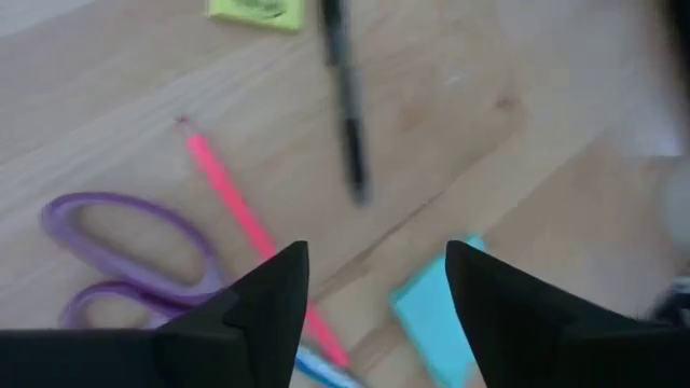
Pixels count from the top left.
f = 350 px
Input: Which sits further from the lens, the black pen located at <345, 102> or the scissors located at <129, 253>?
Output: The black pen
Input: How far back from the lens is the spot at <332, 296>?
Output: 216 millimetres
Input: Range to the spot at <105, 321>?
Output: 172 millimetres
